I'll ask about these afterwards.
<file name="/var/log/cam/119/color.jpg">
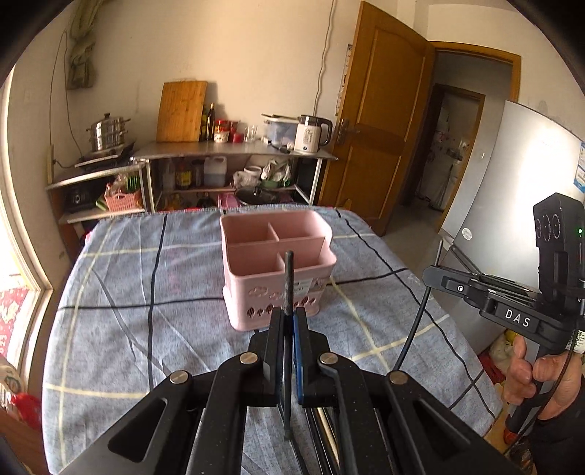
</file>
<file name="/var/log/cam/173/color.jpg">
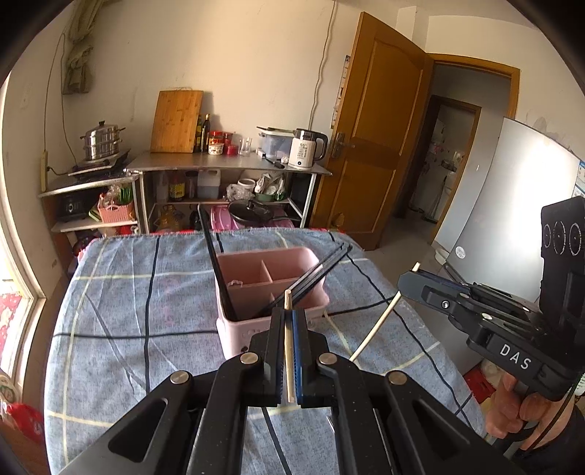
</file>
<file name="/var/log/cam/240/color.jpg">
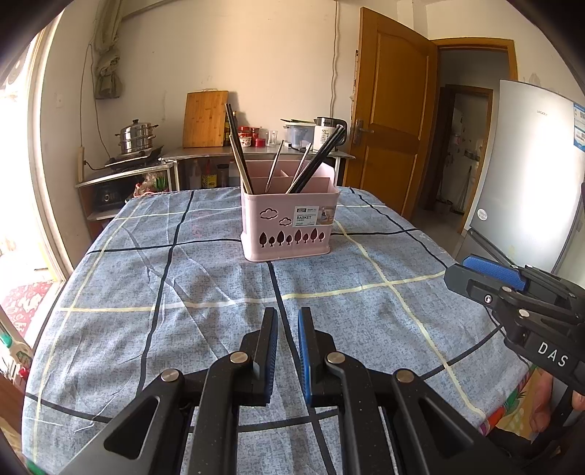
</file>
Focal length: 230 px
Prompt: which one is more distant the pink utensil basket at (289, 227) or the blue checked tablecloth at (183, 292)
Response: The pink utensil basket lies farther out.

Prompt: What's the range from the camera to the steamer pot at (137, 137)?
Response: 39.9 inches or so.

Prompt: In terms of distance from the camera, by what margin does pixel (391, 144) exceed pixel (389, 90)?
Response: Pixel (391, 144) sits 9.9 inches further back.

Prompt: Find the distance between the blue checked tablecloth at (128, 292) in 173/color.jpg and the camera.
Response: Approximately 13.9 inches.

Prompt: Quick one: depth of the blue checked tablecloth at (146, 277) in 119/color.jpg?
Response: The blue checked tablecloth at (146, 277) in 119/color.jpg sits about 13.7 inches away.

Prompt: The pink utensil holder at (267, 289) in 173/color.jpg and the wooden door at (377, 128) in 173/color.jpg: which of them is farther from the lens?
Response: My answer is the wooden door.

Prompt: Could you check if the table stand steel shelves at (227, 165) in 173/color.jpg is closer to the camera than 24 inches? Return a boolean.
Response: false

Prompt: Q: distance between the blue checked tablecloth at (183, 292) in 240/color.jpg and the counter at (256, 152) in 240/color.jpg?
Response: Around 46.0 inches, point to point.

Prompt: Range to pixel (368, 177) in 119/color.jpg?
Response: I'd estimate 61.8 inches.

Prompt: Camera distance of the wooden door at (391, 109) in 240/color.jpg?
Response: The camera is 49.1 inches from the wooden door at (391, 109) in 240/color.jpg.

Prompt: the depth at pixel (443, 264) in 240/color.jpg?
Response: I'd say 14.7 inches.

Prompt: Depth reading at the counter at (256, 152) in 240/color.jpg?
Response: It's roughly 48.4 inches from the lens.

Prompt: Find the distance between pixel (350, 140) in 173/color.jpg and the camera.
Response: The camera is 51.6 inches from pixel (350, 140) in 173/color.jpg.

